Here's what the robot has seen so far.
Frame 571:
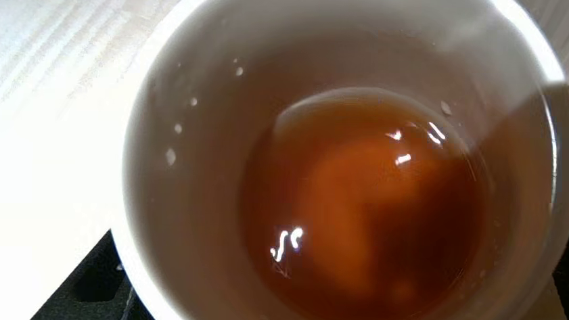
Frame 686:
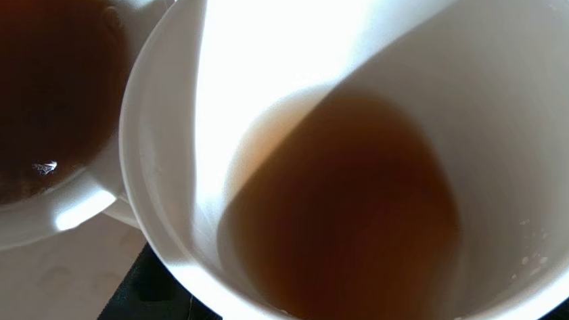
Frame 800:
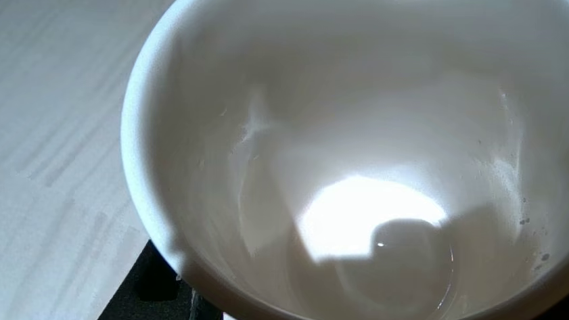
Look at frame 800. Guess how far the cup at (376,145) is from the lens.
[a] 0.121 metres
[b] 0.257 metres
a
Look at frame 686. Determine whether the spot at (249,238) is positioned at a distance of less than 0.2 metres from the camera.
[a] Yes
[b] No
a
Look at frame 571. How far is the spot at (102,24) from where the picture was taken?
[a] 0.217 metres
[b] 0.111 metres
a
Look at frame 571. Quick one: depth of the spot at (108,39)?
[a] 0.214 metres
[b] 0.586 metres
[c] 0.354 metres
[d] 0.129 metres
a
